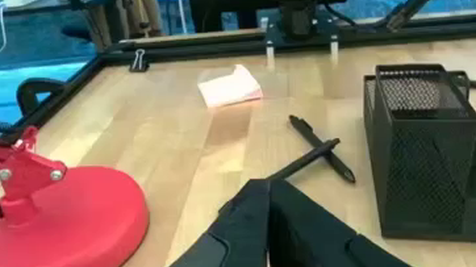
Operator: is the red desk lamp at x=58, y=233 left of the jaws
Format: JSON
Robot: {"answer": true}
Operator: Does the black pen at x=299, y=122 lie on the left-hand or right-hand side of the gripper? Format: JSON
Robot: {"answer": "right"}
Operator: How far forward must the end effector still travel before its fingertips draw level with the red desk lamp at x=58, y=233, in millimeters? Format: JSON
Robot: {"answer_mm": 184}
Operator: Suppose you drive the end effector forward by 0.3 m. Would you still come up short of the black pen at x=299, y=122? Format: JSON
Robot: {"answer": true}
